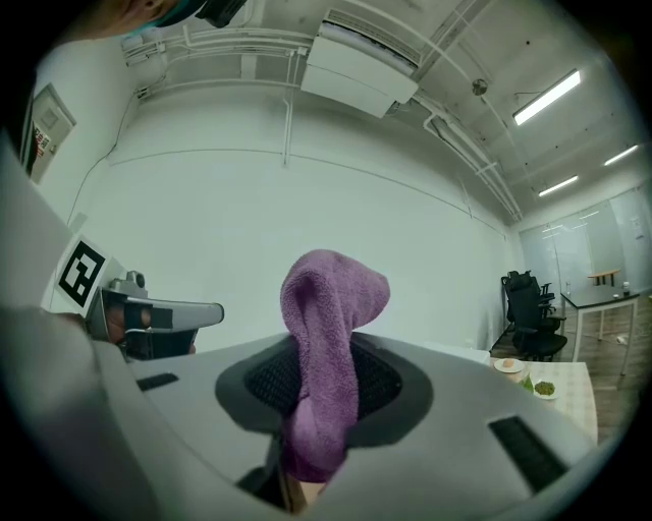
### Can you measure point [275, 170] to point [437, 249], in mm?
about 1536 millimetres

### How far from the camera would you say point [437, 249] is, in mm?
about 1284 millimetres

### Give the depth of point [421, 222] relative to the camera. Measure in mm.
about 1278 millimetres

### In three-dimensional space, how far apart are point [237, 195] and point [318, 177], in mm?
about 549 millimetres

